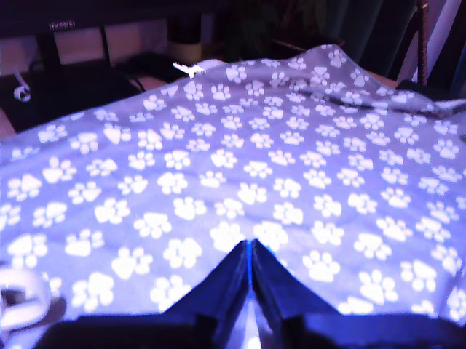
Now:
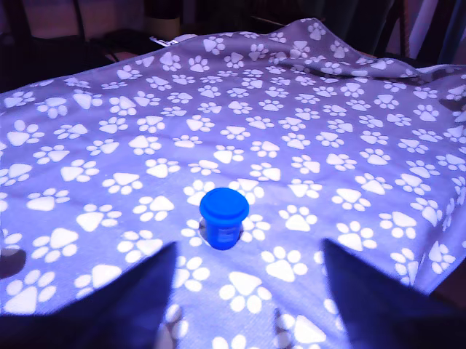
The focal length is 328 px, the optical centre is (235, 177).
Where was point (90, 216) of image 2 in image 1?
[124, 262]
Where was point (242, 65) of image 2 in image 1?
[263, 92]
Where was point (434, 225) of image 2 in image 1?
[453, 276]
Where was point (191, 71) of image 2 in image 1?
[214, 100]
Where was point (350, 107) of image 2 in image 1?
[370, 142]
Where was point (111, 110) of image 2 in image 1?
[139, 144]
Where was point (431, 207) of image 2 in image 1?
[451, 256]
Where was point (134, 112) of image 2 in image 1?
[160, 146]
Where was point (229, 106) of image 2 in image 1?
[251, 139]
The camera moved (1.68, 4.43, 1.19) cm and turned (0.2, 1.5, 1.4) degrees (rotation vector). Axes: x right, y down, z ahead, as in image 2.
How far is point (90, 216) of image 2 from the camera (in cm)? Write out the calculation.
In image 1: (124, 262)
Lens distortion: small
Corrected for the turn = (124, 262) rotated by (-0.2, -1.5, -1.4) degrees = (116, 267)
Parallax in y = 267 - 216 = 51 px
Pixels from centre = 267 - 177 = 90 px
Depth = (focal length · move down - pixels from centre · move ahead) / parallax = (328 · 4.43 - 90 · 1.19) / 51 = (1453.04 - 107.1) / 51 = 1345.94 / 51 = 26.4 cm
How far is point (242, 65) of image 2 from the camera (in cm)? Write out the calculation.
In image 1: (263, 92)
Lens distortion: small
Corrected for the turn = (263, 92) rotated by (-0.2, -1.5, -1.4) degrees = (252, 93)
Parallax in y = 93 - 65 = 28 px
Pixels from centre = 93 - 177 = -84 px
Depth = (focal length · move down - pixels from centre · move ahead) / parallax = (328 · 4.43 - (-84) · 1.19) / 28 = (1453.04 - (-99.96)) / 28 = 1553 / 28 = 55.5 cm
